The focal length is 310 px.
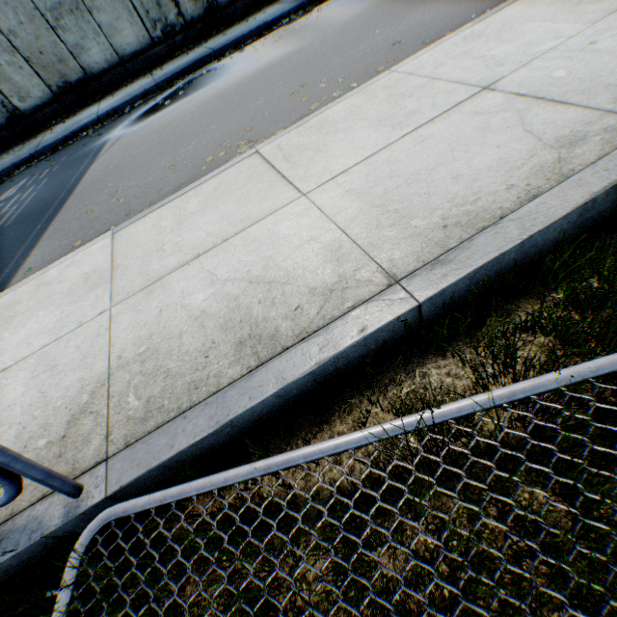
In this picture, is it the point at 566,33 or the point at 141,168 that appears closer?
the point at 566,33

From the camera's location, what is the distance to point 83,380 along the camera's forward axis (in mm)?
2143

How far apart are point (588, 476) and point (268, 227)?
2.32 metres

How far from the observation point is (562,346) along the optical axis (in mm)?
1388

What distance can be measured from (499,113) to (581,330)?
6.59 ft

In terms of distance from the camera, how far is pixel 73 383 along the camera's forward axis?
2.16m

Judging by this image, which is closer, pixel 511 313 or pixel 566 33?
pixel 511 313

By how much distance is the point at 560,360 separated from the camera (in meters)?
1.44

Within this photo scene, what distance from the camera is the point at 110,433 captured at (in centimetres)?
179

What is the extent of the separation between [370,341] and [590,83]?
2618 millimetres

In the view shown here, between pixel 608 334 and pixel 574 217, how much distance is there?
2.54ft

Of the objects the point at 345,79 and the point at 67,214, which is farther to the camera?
the point at 67,214

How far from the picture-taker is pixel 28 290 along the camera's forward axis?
10.8ft

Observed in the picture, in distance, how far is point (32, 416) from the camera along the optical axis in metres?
2.09

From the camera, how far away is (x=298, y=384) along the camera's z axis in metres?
1.63

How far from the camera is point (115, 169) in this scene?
567 centimetres

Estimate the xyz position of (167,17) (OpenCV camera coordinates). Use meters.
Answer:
(-4.58, -9.43, 10.01)

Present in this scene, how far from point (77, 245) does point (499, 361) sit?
4910 mm

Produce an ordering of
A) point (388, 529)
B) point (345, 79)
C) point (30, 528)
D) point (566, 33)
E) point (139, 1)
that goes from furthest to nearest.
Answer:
point (139, 1)
point (345, 79)
point (566, 33)
point (30, 528)
point (388, 529)

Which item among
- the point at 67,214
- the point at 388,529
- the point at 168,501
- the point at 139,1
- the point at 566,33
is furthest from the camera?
the point at 139,1

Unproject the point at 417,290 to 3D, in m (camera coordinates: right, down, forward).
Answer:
(0.60, -0.10, 1.69)

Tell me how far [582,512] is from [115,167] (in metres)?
7.32

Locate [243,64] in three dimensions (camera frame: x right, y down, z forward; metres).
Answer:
(-1.57, -5.90, 7.45)
